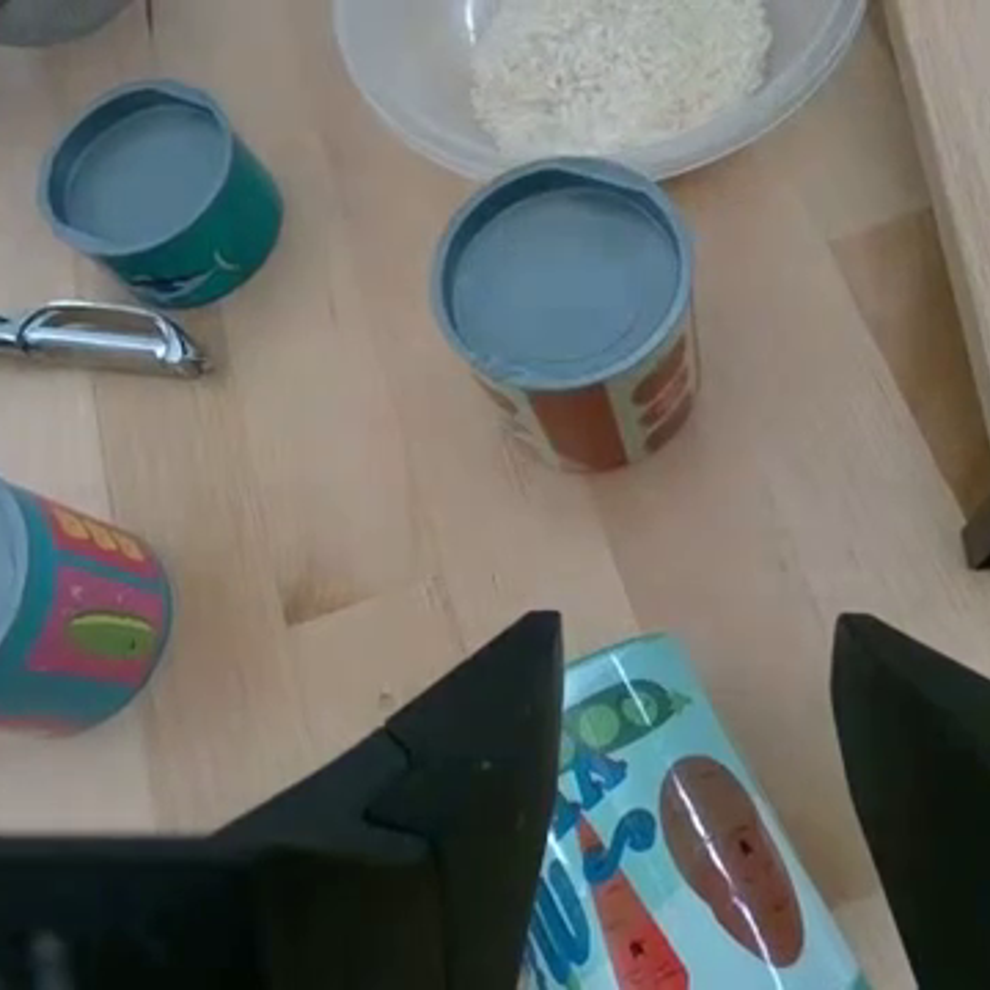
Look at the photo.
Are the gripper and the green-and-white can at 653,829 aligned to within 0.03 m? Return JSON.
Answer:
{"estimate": false}
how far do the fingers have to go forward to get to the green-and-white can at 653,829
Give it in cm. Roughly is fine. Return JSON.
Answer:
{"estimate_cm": 4}
